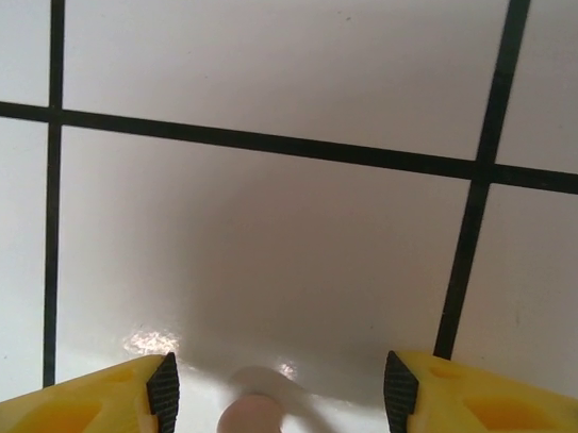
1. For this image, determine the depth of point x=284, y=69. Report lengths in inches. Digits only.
3.6
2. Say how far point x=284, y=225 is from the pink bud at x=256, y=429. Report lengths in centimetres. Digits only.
5.1
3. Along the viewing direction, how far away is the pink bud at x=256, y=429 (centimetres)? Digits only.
10.2
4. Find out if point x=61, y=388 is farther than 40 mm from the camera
Yes
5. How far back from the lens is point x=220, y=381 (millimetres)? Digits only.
105
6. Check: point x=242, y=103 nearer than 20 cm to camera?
Yes
